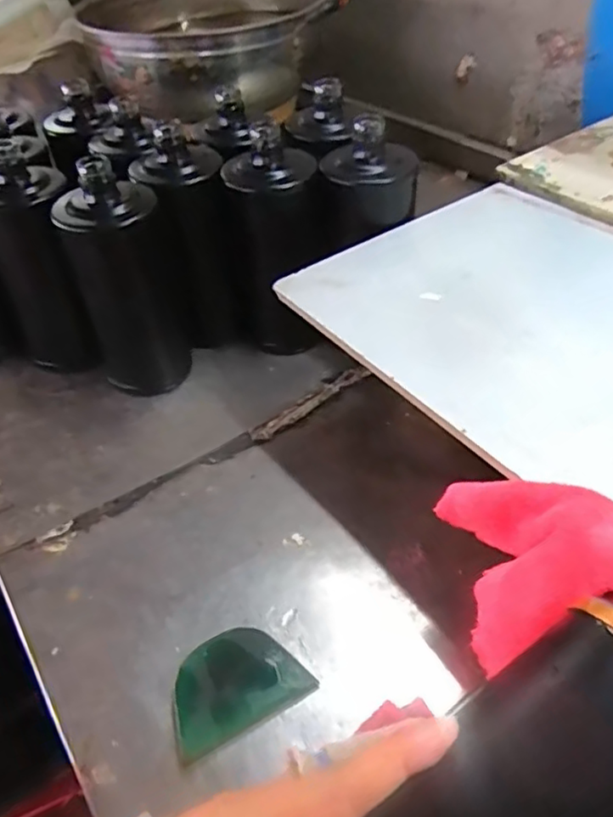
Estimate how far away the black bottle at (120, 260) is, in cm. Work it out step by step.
Edges: (84, 156), (168, 392)
True size ≈ 20.9 cm
Size in pixels = √((168 - 84)² + (392 - 156)²) = 251 px
Focal length ≈ 620 px
Distance from the camera = focal length · true size / size in pixels = 620 · 20.9 / 251 = 51.6 cm
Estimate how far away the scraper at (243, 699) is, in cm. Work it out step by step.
Edges: (178, 760), (317, 679)
True size ≈ 9.3 cm
Size in pixels = √((317 - 178)² + (760 - 679)²) = 161 px
Distance from the camera = focal length · true size / size in pixels = 620 · 9.3 / 161 = 35.8 cm
